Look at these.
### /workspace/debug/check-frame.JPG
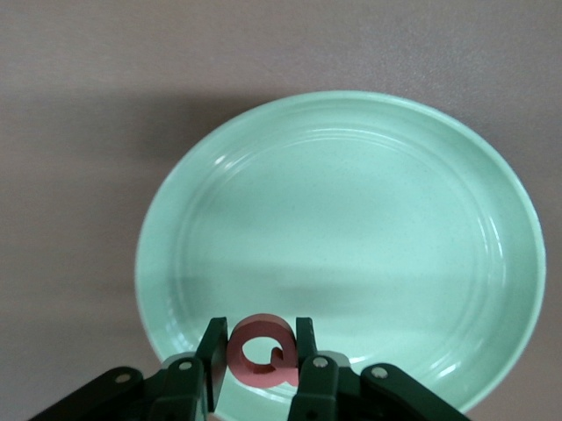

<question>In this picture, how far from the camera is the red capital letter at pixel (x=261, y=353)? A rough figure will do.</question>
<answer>0.20 m</answer>
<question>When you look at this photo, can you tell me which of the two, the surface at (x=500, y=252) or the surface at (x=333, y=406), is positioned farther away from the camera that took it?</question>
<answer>The surface at (x=500, y=252)</answer>
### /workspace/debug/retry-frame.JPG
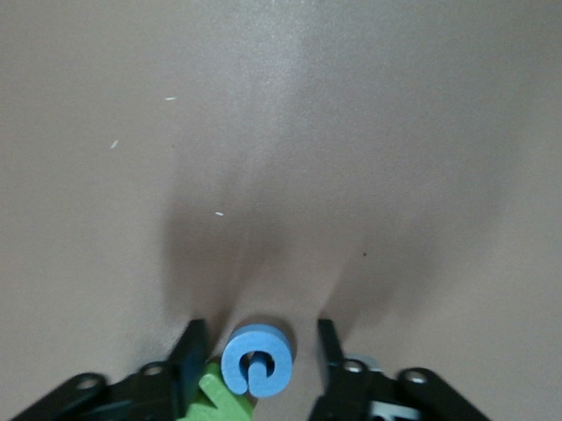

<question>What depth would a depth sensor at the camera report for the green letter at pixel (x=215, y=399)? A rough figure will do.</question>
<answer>0.15 m</answer>
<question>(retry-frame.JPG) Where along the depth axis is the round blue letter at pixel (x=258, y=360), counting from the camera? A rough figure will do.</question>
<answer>0.15 m</answer>
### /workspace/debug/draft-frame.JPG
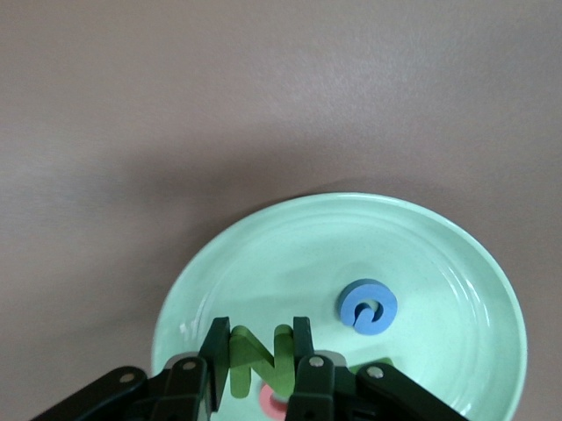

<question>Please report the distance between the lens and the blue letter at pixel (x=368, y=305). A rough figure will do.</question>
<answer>0.19 m</answer>
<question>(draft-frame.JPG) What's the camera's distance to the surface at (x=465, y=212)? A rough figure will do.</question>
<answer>0.19 m</answer>
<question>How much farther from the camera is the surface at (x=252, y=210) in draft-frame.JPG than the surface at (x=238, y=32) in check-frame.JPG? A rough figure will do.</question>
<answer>0.03 m</answer>
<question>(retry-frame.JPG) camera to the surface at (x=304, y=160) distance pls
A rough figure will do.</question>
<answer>0.14 m</answer>
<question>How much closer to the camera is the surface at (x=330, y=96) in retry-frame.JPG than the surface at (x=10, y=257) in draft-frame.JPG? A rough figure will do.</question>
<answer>0.05 m</answer>
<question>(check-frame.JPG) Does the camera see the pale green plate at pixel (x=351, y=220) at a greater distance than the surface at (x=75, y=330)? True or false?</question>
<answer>False</answer>
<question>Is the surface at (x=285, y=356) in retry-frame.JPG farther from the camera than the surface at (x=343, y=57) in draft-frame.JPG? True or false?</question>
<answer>False</answer>
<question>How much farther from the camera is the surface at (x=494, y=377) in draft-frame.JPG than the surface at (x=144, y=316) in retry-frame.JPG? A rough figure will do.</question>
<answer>0.03 m</answer>
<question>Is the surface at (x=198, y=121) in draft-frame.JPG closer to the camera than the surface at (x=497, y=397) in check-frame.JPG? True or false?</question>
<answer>True</answer>
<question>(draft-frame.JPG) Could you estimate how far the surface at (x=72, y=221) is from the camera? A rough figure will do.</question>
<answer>0.19 m</answer>
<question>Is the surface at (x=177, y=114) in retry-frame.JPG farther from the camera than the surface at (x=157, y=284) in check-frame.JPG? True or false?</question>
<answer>False</answer>
